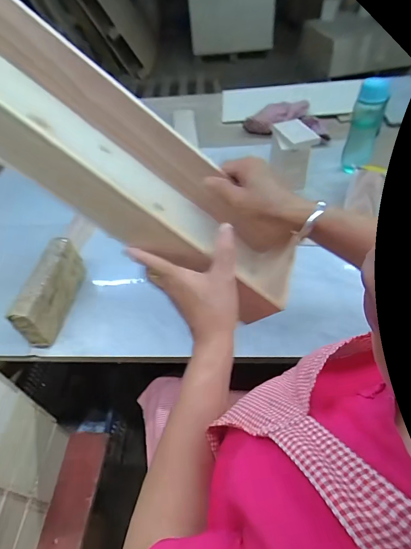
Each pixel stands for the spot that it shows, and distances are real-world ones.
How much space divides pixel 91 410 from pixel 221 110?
4.443 feet

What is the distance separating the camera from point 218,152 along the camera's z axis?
1123mm

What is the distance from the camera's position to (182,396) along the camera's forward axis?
0.321 m

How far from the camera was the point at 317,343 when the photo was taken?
0.604 meters

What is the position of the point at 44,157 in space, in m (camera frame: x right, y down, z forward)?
(-0.159, -0.116, 0.324)

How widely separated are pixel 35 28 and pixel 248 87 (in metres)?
1.273

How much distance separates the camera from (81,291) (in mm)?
724

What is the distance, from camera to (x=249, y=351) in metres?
0.601

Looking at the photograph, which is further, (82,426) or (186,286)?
(82,426)

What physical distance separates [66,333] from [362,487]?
61.5cm

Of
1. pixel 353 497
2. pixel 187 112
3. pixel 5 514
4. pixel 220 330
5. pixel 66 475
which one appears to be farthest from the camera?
pixel 187 112

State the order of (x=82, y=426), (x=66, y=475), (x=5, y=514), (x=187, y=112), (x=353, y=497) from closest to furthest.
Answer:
(x=353, y=497) < (x=5, y=514) < (x=66, y=475) < (x=82, y=426) < (x=187, y=112)

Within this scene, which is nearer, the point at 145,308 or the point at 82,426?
the point at 145,308

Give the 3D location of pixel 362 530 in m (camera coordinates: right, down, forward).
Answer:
(0.064, 0.105, 0.134)

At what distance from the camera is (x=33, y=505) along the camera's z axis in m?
0.609

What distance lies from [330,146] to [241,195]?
2.566 ft

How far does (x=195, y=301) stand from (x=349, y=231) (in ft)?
0.750

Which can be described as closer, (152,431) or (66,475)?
(152,431)

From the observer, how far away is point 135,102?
1.288ft

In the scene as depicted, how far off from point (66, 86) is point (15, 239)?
612 mm

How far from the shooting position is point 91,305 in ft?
2.313

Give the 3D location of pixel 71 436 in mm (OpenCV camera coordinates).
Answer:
(-302, 364, 735)

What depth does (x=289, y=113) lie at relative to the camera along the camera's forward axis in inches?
46.69
